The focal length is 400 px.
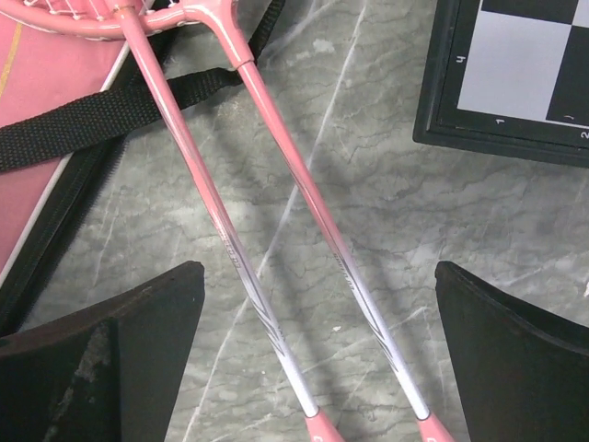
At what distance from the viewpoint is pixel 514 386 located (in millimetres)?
80

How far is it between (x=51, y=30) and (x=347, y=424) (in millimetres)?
236

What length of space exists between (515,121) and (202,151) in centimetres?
13.6

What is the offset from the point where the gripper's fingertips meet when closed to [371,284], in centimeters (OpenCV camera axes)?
(3.0, 1.4, 5.0)

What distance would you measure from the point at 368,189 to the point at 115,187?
4.74 inches

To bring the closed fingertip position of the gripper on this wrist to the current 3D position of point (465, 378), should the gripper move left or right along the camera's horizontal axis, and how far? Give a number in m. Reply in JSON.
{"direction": "right", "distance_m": 0.041}

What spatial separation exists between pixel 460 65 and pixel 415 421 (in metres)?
0.19

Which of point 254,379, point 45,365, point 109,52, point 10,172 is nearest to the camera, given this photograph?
point 45,365

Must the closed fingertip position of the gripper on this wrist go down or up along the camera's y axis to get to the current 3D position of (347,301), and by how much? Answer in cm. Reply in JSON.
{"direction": "down", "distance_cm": 2.3}

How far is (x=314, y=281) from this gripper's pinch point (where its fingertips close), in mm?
54

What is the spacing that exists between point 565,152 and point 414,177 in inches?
2.46

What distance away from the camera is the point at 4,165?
0.597 feet

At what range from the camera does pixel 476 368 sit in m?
0.10

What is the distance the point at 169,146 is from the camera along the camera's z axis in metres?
0.19

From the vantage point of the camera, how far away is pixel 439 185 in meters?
0.18

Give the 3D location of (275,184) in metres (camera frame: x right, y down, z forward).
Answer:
(-0.008, -0.017, 0.190)

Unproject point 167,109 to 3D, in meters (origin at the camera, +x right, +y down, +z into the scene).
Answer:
(-0.048, -0.043, 0.159)

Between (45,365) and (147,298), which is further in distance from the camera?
(147,298)

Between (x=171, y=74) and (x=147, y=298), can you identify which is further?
(x=171, y=74)

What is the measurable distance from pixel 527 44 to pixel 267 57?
105 millimetres

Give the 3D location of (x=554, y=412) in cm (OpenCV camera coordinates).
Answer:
(4.6, 3.4, 6.6)

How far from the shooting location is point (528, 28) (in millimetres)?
142

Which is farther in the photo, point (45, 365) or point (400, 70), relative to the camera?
point (400, 70)

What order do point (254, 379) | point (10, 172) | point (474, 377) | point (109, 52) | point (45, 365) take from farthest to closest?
1. point (254, 379)
2. point (10, 172)
3. point (109, 52)
4. point (474, 377)
5. point (45, 365)

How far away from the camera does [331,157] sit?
18.4cm

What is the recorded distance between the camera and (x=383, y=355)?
210mm

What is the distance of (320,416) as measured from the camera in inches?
7.89
